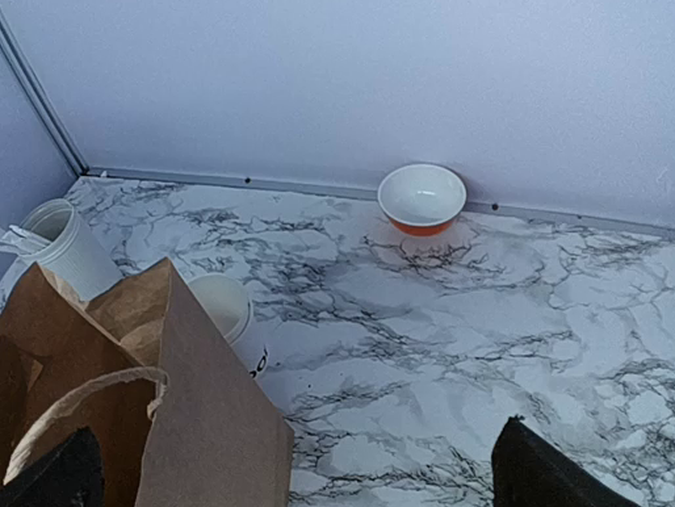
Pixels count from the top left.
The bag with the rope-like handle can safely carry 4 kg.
between the brown paper bag at [206, 451] and the orange bowl at [422, 197] which is further from camera -> The orange bowl
At what distance from the camera does the spot at [229, 313] appear in inches? Round it. -> ~17 in
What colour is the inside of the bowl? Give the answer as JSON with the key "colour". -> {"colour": "white"}
what is distance of the spot at [183, 221] to the camera
I need it in inches. Round it. -> ~28 in
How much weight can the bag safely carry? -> The bag can safely carry 4 kg.
Relative to the camera, is the spot at [164, 147] nearer than the spot at [540, 100]? Return a boolean. -> False
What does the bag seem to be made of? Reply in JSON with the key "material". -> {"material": "paper"}
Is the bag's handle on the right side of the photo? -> No, it's on the left.
